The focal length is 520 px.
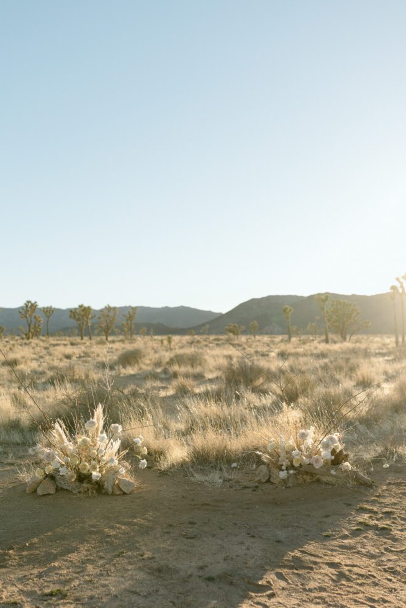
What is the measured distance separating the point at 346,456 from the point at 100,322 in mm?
52270

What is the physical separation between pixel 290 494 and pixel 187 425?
3.40 m

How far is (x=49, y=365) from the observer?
21980mm

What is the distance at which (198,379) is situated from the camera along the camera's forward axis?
1783 cm

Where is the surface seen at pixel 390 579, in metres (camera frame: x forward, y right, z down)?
(3.77, 1.36, 1.99)

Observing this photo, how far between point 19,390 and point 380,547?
9.94 meters

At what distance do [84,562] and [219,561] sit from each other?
1.02m

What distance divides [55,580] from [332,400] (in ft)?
25.0

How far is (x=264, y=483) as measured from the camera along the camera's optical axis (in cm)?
592

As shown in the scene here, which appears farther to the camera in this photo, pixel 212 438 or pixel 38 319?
pixel 38 319

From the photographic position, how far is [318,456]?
5.79 metres

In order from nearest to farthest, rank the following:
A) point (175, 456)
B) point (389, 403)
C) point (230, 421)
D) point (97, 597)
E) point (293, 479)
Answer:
point (97, 597) → point (293, 479) → point (175, 456) → point (230, 421) → point (389, 403)

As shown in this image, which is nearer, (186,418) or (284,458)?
(284,458)

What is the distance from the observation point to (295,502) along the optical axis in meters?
5.32

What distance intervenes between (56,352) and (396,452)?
26685mm

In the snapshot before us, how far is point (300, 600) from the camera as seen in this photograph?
11.3 feet

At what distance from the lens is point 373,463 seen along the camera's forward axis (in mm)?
6897

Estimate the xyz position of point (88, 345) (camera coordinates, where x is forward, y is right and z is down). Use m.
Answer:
(39.81, -8.73, 3.21)

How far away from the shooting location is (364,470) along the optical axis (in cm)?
645

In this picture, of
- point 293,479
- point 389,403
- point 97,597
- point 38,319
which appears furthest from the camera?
point 38,319

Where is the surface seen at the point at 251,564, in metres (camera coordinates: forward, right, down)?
(3.89, 0.36, 1.95)

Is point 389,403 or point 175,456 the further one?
point 389,403

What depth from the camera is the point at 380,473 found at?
6405 mm
